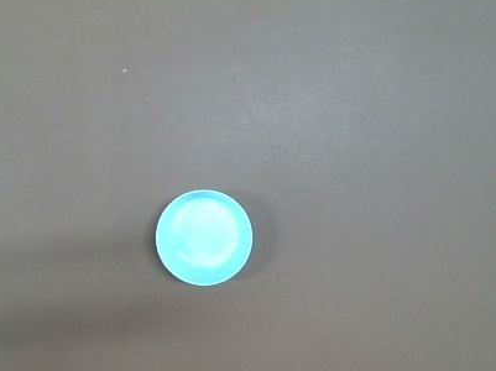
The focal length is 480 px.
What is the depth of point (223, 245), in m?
0.63
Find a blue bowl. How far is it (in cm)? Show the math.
Position in the image: (204, 229)
Edges: (156, 238), (251, 238)
Span in the image = 251 − 156 = 95 px
True span ≈ 12.1 cm
Distance = focal length × true span / span in the image = 480 × 12.1 / 95 = 61.1 cm
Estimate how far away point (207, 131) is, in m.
0.61
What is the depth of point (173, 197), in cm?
62.9
